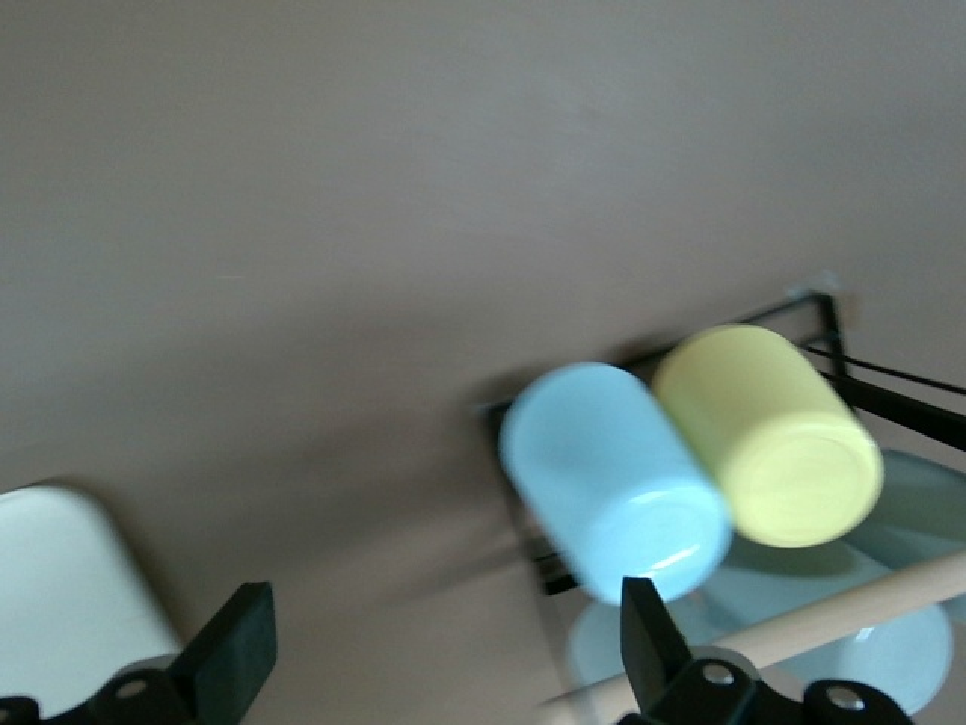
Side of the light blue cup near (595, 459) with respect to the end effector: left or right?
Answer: Right, I think.
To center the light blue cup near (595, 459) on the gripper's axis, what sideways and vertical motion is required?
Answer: Shift 5.2 centimetres right and 2.1 centimetres up.
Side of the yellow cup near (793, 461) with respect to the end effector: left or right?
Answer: Right, I think.
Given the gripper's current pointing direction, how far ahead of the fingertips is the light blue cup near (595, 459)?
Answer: Roughly 6.5 centimetres ahead of the tips.
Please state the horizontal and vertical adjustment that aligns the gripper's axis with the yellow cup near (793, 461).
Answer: Shift 11.9 centimetres right and 2.5 centimetres up.
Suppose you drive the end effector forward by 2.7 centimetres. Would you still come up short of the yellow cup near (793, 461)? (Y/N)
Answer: Y.
